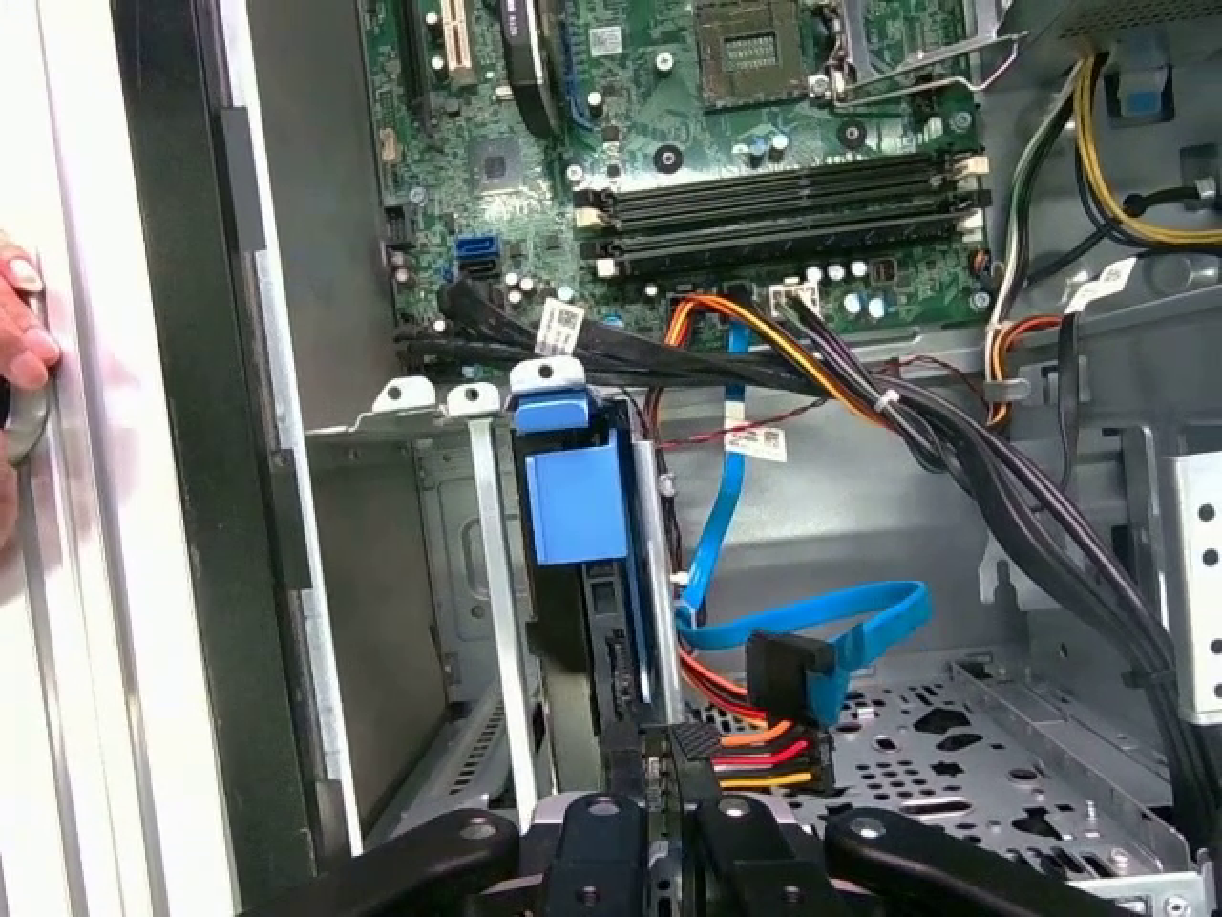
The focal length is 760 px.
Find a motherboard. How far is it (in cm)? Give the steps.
Location: (613, 157)
Edges: (380, 167), (986, 167)
Apparent span = 986 - 380 = 606 px
Real span ≈ 24.4 cm
Depth = focal length × real span / apparent span = 760 × 24.4 / 606 = 30.6 cm
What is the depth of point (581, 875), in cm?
9.2
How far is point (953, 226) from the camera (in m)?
0.298
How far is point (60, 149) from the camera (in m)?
0.347
